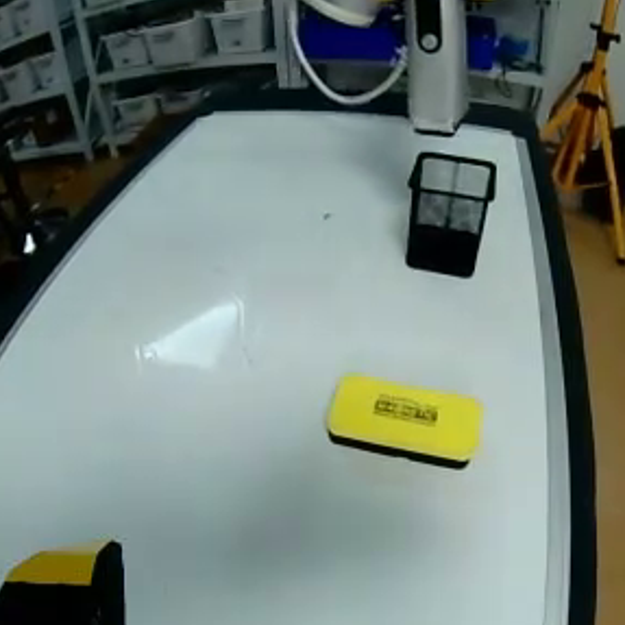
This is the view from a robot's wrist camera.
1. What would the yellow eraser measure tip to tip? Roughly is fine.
Roughly 0.11 meters
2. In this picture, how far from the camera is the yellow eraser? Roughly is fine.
Roughly 0.33 meters
